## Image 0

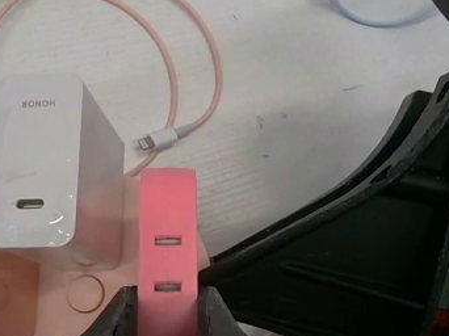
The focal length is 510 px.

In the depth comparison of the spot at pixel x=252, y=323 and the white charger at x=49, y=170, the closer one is the white charger at x=49, y=170.
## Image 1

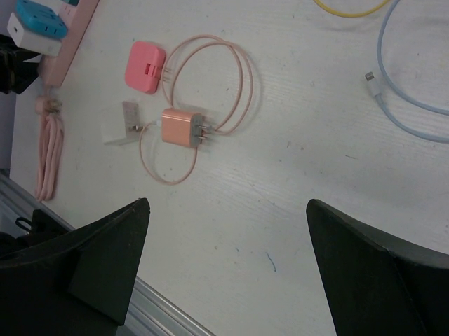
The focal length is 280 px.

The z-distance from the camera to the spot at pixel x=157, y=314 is 40.8 cm.
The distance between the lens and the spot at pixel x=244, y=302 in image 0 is 17.9 cm.
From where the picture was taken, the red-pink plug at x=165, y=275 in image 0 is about 13.4 cm away.
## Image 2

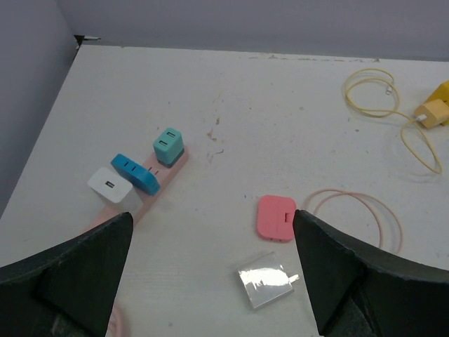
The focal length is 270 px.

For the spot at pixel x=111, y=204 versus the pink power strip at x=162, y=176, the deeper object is the pink power strip at x=162, y=176.
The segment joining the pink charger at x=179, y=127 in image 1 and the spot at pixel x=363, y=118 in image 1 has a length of 19.7 cm.
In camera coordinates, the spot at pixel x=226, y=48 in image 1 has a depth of 32.7 cm.
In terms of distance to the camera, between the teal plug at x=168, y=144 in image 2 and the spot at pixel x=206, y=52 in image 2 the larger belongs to the spot at pixel x=206, y=52 in image 2.
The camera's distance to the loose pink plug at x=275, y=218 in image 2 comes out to 39.0 cm.
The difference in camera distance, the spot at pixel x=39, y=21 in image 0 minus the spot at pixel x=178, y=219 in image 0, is 14.1 cm.
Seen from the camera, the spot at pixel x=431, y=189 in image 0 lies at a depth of 16.2 cm.
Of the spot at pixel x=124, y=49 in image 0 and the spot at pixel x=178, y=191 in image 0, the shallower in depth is the spot at pixel x=178, y=191 in image 0.
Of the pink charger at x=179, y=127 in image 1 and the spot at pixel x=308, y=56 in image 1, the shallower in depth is the spot at pixel x=308, y=56 in image 1.
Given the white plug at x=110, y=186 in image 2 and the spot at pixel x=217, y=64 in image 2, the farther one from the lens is the spot at pixel x=217, y=64 in image 2.
